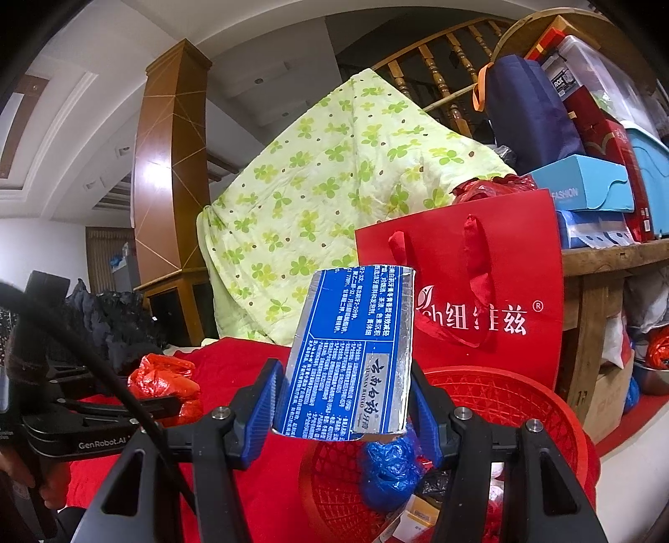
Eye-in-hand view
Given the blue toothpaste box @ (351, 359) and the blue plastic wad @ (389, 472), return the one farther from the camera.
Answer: The blue plastic wad
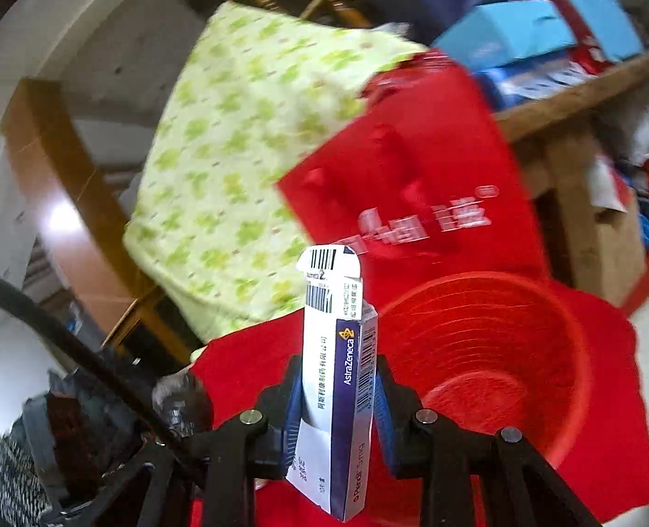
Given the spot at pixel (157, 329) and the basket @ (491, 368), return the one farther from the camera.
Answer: The spot at pixel (157, 329)
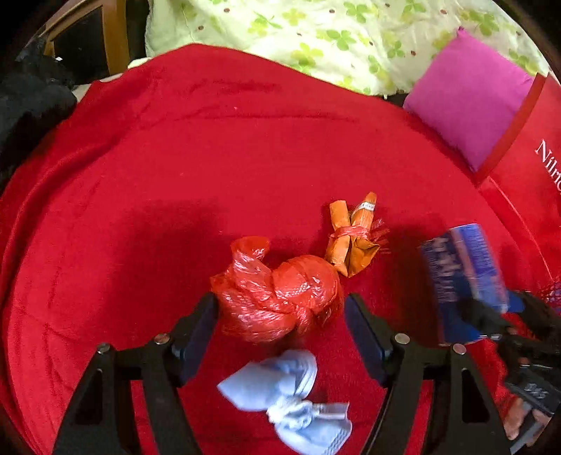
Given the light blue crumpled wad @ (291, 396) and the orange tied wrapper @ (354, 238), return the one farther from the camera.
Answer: The orange tied wrapper
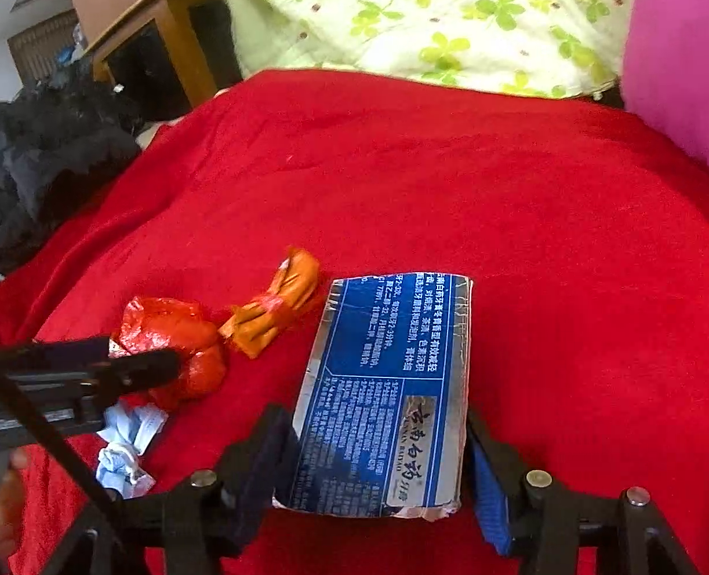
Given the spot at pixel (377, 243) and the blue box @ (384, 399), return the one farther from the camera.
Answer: The spot at pixel (377, 243)
